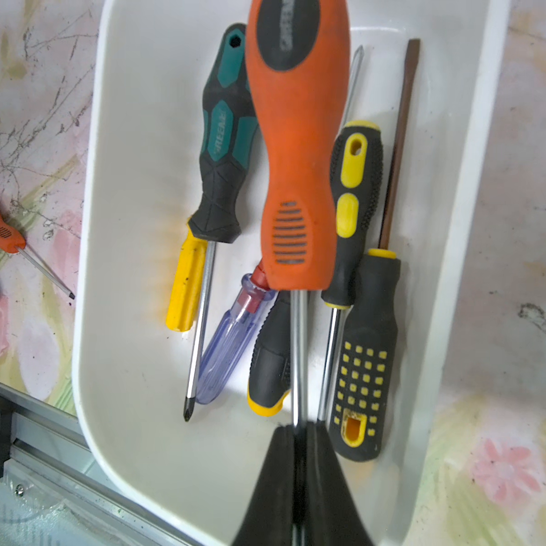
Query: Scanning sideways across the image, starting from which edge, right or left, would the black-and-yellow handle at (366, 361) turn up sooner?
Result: right
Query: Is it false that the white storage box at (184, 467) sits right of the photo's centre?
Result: yes
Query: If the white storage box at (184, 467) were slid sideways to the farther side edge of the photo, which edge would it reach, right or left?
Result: right
